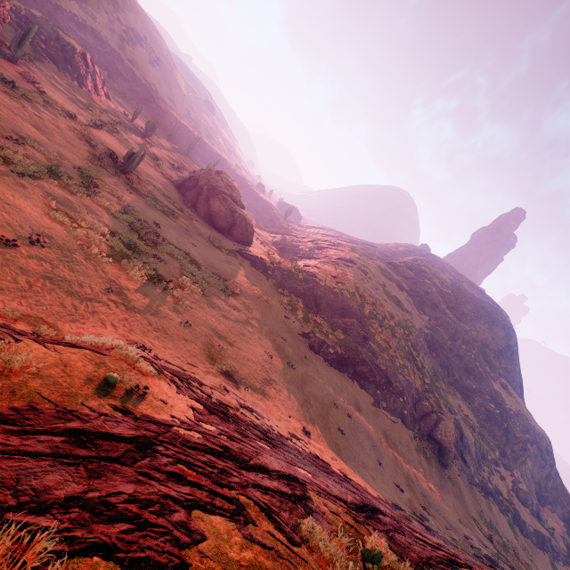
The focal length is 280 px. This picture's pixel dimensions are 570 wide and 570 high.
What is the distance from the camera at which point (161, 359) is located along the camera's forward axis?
10.1 metres

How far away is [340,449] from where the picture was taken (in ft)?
51.7

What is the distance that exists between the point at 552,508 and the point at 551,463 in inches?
235

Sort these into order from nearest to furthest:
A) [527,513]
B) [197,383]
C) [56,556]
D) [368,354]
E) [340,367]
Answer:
[56,556] < [197,383] < [340,367] < [368,354] < [527,513]

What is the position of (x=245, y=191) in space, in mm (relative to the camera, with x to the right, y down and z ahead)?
(-10160, -23859, 73062)

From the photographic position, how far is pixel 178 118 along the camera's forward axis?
64.9 m

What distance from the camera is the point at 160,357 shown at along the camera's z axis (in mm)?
10258

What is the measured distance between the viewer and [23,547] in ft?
6.43

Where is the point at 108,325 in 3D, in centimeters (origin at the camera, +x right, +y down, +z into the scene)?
(-628, 144, 1012)

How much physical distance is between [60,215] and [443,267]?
75.0 metres

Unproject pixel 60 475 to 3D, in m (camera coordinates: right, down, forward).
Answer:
(-2.23, 1.88, 2.82)

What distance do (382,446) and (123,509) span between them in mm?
22219

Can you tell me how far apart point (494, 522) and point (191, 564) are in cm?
3813

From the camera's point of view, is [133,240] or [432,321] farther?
[432,321]

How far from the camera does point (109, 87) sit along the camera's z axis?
51594 mm

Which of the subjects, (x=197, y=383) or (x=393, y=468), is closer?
(x=197, y=383)

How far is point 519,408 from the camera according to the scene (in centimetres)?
4550

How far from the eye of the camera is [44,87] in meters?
24.2

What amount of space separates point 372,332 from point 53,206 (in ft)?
92.6

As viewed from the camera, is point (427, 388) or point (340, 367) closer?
point (340, 367)

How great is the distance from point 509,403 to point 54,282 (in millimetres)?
58579

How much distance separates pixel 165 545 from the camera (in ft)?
7.54

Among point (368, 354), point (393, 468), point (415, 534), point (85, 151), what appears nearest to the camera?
point (415, 534)
